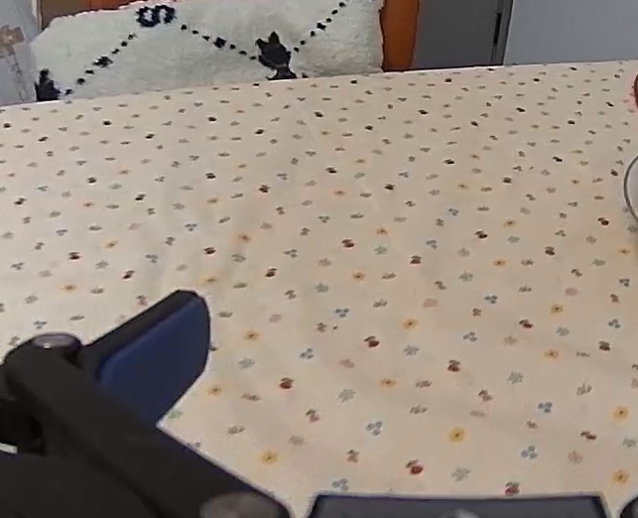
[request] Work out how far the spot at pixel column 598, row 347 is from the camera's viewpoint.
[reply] about 0.394m
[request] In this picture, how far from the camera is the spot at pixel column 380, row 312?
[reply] about 0.421m
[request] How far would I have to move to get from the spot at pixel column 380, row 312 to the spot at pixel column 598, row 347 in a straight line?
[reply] about 0.125m
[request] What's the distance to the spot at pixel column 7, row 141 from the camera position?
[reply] about 0.563m
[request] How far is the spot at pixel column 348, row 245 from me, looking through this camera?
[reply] about 0.471m
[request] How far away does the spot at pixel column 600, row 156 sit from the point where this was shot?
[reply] about 0.561m
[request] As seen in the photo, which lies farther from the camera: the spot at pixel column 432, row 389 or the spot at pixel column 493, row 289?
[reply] the spot at pixel column 493, row 289
